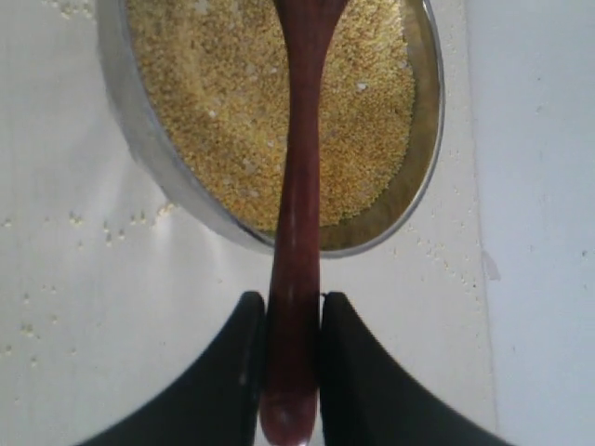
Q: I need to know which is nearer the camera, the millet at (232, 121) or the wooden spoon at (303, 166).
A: the wooden spoon
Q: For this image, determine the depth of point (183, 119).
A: roughly 14.4 cm
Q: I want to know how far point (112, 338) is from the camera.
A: roughly 16.8 cm
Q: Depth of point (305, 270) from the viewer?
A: roughly 10.6 cm
